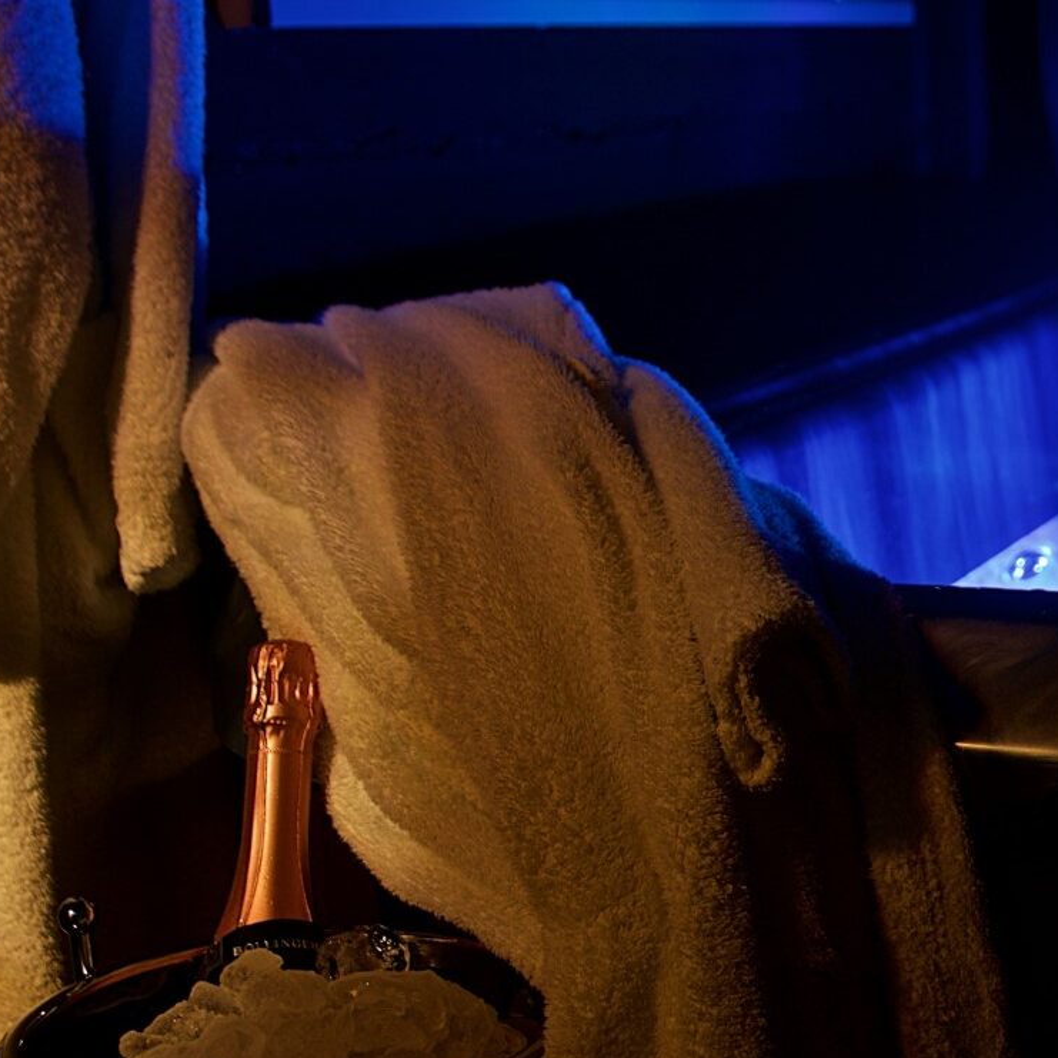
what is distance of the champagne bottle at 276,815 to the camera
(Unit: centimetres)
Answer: 128.1 cm
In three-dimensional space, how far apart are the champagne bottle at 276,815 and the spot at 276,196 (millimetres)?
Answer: 582 mm
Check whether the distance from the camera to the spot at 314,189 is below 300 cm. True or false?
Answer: true
